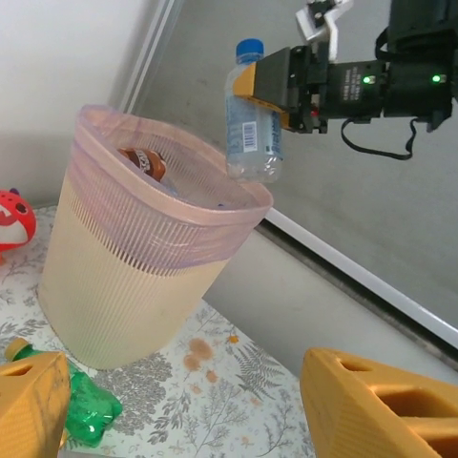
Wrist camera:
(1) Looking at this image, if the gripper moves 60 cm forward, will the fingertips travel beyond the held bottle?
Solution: yep
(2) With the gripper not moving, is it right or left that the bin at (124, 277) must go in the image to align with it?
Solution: right
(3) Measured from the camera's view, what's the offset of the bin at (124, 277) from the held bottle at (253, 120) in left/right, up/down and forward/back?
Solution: left 14.3 cm, then down 17.2 cm, then forward 3.8 cm
